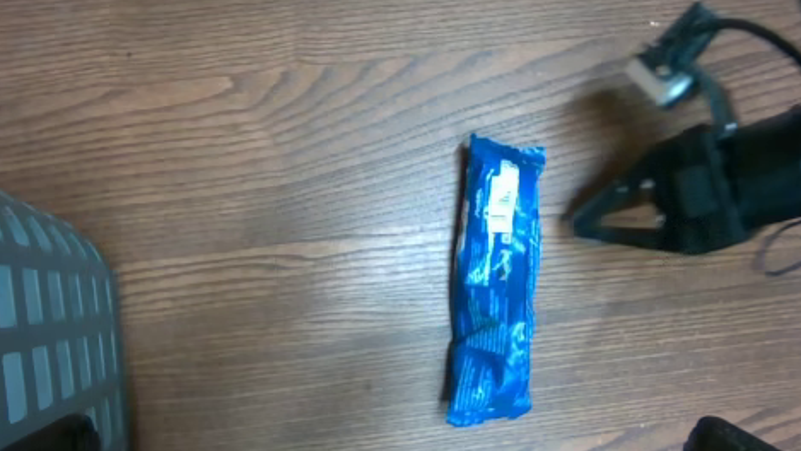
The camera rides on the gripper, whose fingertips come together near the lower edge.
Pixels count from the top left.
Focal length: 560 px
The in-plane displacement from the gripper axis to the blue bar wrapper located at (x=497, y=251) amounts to 7.4 centimeters right and 9.0 centimeters down.
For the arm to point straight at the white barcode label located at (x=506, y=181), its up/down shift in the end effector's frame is 5.0 centimeters down.
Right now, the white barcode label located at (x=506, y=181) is 30.1 centimeters from the gripper tips.
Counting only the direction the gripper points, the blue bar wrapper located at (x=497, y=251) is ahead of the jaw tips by 26.0 centimeters.
